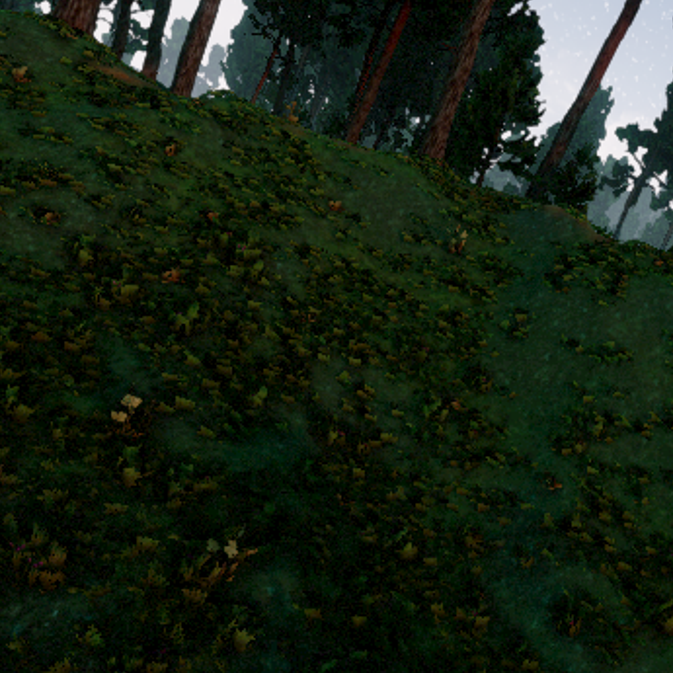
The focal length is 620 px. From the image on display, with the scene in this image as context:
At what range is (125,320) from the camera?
39.5 feet

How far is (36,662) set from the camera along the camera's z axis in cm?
653

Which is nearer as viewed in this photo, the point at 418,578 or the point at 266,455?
the point at 418,578

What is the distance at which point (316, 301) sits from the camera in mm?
14511

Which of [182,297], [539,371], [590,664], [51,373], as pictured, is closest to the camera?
[590,664]

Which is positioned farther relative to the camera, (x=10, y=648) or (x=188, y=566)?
(x=188, y=566)

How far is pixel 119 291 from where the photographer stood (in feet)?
40.9

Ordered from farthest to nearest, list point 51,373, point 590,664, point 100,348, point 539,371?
point 539,371 → point 100,348 → point 51,373 → point 590,664

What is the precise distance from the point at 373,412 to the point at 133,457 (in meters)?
5.15

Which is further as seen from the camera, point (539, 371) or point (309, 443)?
point (539, 371)

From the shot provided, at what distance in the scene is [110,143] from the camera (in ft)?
50.5

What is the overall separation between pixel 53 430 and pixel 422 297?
9.44 m

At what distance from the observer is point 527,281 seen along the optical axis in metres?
16.4

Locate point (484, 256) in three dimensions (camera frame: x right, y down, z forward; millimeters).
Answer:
(4207, -2168, 17389)

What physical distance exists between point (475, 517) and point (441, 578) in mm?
1704

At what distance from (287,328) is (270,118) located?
796cm

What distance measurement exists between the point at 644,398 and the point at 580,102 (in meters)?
43.9

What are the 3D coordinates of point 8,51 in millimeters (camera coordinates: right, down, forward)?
(-7605, -6617, 17376)

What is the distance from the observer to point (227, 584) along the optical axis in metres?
7.79

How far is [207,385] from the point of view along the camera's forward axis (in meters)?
10.9

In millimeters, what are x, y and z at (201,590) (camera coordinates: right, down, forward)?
(-1599, 3101, 7566)

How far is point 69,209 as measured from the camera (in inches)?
540

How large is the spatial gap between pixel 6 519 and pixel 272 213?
9.72 meters
